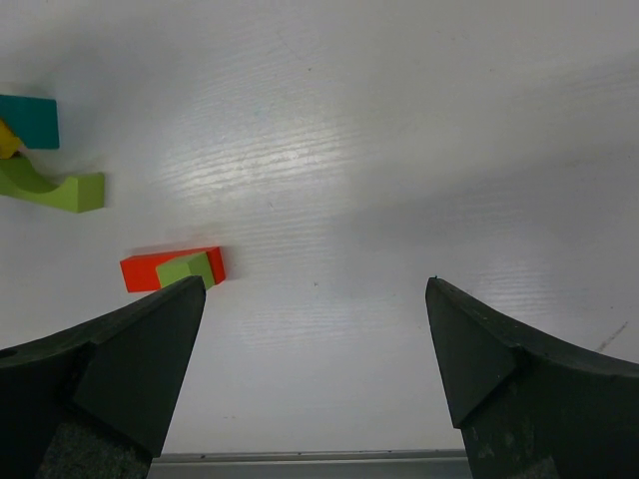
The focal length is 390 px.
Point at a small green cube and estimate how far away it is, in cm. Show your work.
Position in the image: (192, 264)
Edges: (159, 279), (210, 269)
Size in the image = sqrt((210 - 159)**2 + (279 - 269)**2) = 52 px
Physical size ~ 3.3 cm
Depth = focal length * physical size / size in the image = 390 * 3.3 / 52 = 24.8 cm
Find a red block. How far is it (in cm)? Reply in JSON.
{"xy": [138, 268], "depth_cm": 28.2}
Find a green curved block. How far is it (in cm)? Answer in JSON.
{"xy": [81, 194], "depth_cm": 26.7}
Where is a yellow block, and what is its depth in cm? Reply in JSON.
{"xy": [10, 142], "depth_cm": 26.7}
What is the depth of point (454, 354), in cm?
11.7
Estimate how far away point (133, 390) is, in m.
0.10
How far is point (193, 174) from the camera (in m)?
0.27
